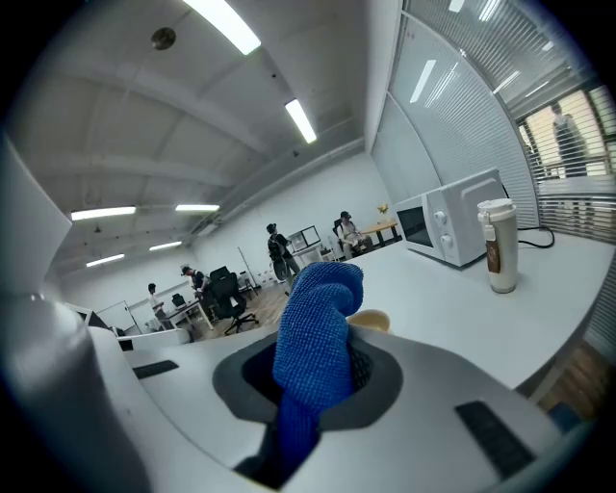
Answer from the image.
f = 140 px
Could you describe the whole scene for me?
A gripper holds a bunched-up blue cloth by a white table with a microwave and a lidded tumbler on it. Behind it is a bright, open office or workshop with several people, desks and an office chair. Long ceiling lights shine overhead, and there are glass panels with blinds on the right.

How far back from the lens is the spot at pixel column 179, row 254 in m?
4.45m

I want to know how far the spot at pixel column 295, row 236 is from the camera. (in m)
3.69m

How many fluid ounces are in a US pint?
There are 16 US fluid ounces in a US pint.

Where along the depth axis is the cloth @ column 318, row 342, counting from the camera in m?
0.06m

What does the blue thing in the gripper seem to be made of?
It seems to be made of a soft, textured fabric, like a towel or cleaning cloth.

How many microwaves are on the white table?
There is one microwave on the table.

